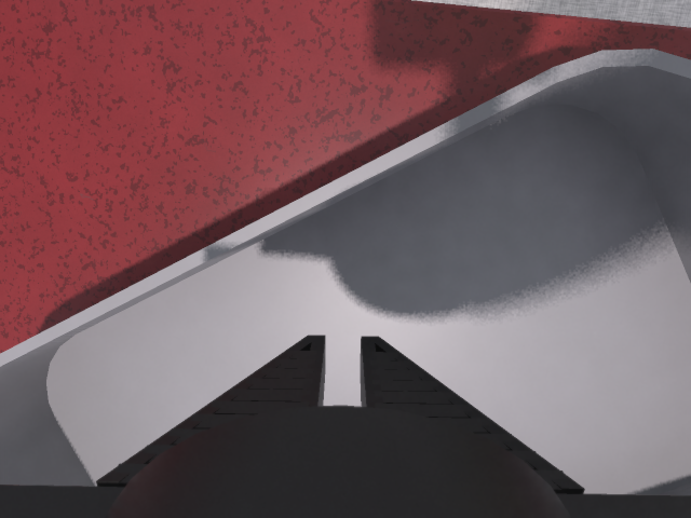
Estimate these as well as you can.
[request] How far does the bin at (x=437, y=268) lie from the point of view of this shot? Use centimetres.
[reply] 18.6 centimetres
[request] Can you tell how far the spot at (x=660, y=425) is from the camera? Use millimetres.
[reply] 185 millimetres
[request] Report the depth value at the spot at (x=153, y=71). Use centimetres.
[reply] 19.1 centimetres
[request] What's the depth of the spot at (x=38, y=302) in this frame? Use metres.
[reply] 0.220 metres
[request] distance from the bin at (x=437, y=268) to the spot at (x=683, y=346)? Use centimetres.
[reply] 10.8 centimetres
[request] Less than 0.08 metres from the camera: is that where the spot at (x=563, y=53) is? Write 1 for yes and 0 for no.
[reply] 0
